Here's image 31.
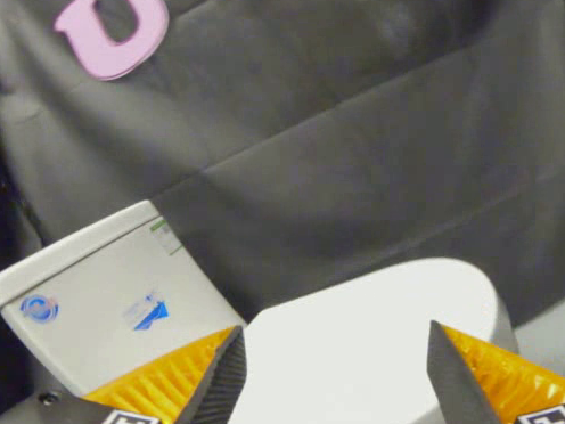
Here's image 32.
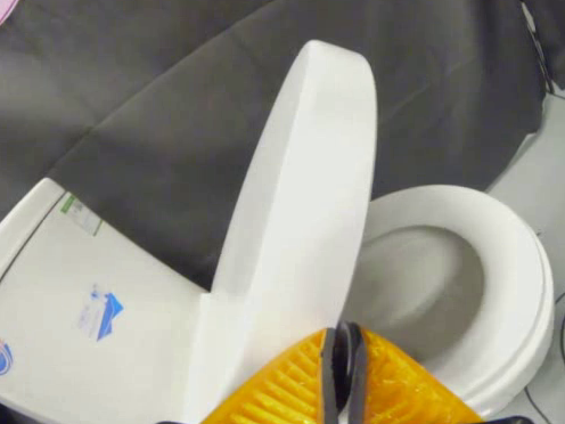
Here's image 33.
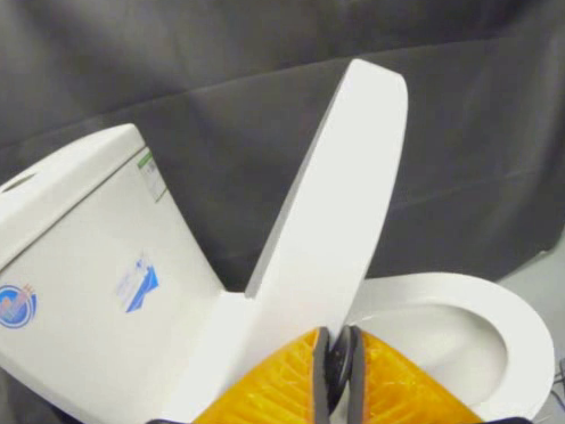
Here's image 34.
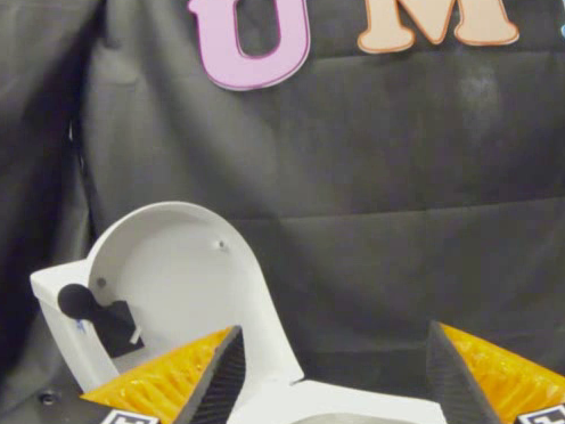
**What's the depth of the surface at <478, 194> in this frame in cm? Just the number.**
67.9

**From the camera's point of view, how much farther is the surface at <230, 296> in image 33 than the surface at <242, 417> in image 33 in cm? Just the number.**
47.8

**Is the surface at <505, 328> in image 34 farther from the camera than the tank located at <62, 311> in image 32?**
yes

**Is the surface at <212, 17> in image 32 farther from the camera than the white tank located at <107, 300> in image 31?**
yes

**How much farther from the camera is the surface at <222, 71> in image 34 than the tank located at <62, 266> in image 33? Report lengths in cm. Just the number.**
48.1

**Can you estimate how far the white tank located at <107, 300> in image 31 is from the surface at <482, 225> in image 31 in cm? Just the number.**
70.5

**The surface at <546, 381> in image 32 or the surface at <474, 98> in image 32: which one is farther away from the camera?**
surface at <474, 98> in image 32

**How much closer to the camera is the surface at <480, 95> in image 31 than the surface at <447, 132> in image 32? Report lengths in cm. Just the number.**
11.6

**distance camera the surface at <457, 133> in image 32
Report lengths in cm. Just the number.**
76.6

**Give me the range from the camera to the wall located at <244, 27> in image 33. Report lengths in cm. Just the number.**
55.9

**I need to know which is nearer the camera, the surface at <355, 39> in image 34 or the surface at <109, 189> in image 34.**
surface at <355, 39> in image 34

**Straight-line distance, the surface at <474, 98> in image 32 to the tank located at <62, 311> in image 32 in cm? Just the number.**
89.4

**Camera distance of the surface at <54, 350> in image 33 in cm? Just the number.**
26.6

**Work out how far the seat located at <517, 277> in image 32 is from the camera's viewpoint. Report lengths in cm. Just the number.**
25.2

